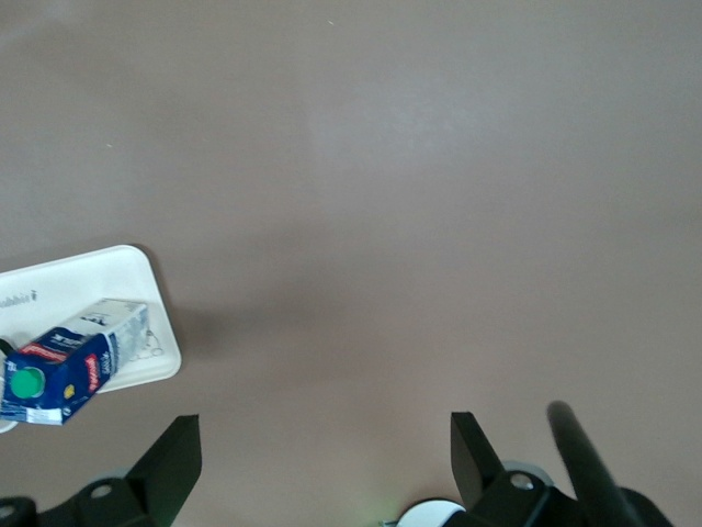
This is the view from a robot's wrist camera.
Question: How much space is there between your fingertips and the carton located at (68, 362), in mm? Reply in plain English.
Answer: From the fingertips, the distance to the carton located at (68, 362) comes to 447 millimetres.

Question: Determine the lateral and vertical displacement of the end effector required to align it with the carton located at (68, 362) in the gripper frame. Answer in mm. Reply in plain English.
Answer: The sideways and vertical offset from the gripper's axis to the carton located at (68, 362) is 310 millimetres to the left and 87 millimetres down.

